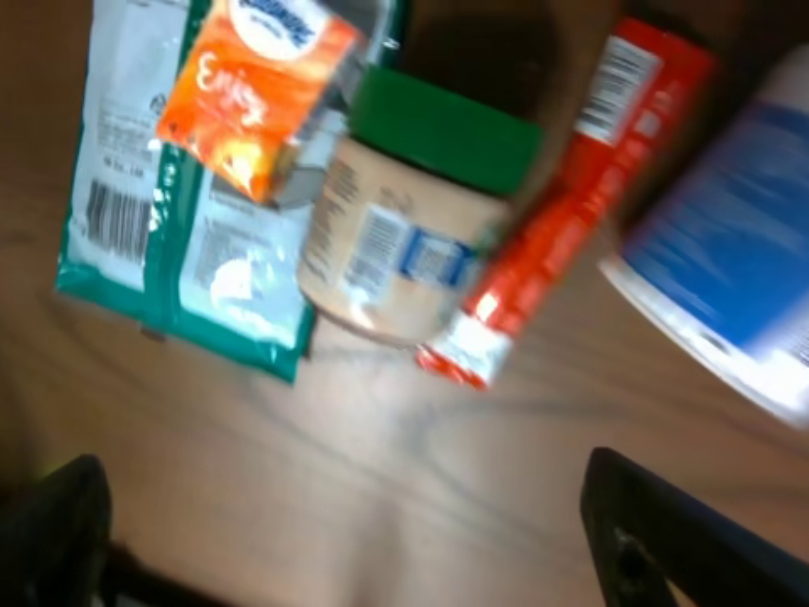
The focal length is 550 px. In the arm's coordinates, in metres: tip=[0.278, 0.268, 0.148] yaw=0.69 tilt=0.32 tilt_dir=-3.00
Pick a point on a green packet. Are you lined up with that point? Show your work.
Green packet: pixel (179, 253)
Where the gripper would land: (417, 330)
Gap right in the picture ≈ -0.117 m
Gap up in the picture ≈ 0.012 m
Picture right, in the arm's axes = (cos(yaw), sin(yaw)) = (cos(0.69), sin(0.69)) = (0.771, 0.637)
Picture up, in the arm's axes = (-sin(yaw), cos(yaw)) = (-0.637, 0.771)
Move = gap right × picture right + gap up × picture up = -0.117 × (0.771, 0.637) + 0.012 × (-0.637, 0.771) = (-0.098, -0.065) m
New position = tip + move = (0.278, 0.268) + (-0.098, -0.065) = (0.180, 0.203) m
Length of the move = √((-0.098)² + (-0.065)²) = 0.118 m
Lined up (within 0.02 m)? 0.118 ≥ 0.02, so no
